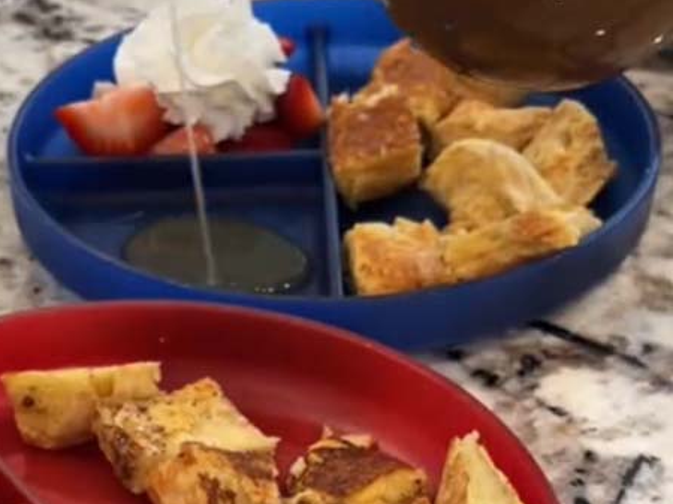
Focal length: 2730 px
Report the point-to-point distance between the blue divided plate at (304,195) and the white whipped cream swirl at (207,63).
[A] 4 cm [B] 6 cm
[B] 6 cm
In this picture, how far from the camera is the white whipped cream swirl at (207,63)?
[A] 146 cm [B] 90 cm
[B] 90 cm
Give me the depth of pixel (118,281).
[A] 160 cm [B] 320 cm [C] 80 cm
[C] 80 cm
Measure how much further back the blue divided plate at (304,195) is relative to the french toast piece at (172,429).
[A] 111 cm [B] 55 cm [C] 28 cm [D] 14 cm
[D] 14 cm
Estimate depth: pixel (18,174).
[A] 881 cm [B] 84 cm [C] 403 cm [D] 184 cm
[B] 84 cm
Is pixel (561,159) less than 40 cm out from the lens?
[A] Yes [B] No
[B] No
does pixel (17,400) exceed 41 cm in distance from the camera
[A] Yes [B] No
[A] Yes
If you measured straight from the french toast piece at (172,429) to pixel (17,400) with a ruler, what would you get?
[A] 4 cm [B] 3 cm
[A] 4 cm
